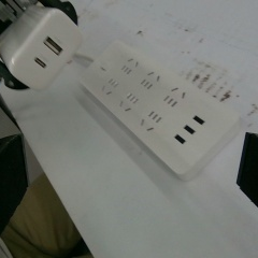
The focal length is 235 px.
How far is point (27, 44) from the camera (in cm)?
13.2
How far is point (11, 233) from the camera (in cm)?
45.2
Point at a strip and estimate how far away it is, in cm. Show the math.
Pixel: (159, 108)
Opposite edges: (132, 132), (182, 79)
Size in pixels = sqrt((182 - 132)^2 + (132 - 79)^2) = 73 px
True size ≈ 8.5 cm
Distance from the camera = focal length * true size / size in pixels = 235 * 8.5 / 73 = 27.4 cm
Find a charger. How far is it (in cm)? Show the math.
Pixel: (42, 45)
Opposite edges: (13, 74), (65, 13)
Size in pixels = sqrt((65 - 13)^2 + (74 - 13)^2) = 80 px
True size ≈ 4.7 cm
Distance from the camera = focal length * true size / size in pixels = 235 * 4.7 / 80 = 13.8 cm
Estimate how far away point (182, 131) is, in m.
0.246
